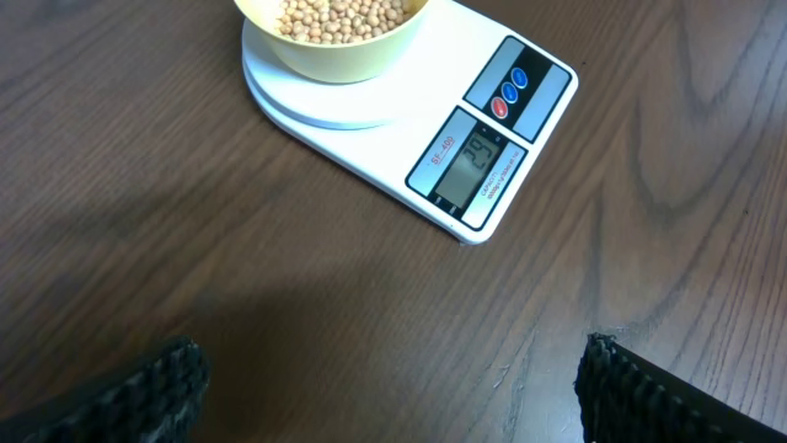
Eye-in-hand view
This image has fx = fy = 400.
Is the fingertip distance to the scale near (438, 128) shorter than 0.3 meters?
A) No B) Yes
B
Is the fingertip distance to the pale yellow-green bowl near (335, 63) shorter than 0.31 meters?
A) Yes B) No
A
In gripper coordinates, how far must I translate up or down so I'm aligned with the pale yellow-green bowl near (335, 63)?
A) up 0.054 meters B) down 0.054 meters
A
